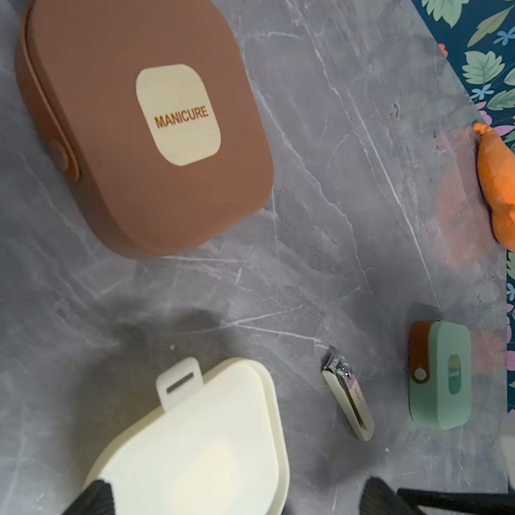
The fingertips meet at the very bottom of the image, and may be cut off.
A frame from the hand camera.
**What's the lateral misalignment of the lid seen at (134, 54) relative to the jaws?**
4.6cm left

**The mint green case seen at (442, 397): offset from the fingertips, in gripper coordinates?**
20.4cm right, 15.7cm down, 21.3cm forward

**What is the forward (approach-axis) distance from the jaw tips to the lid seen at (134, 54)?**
11.3cm

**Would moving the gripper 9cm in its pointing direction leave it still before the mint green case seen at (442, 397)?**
Yes

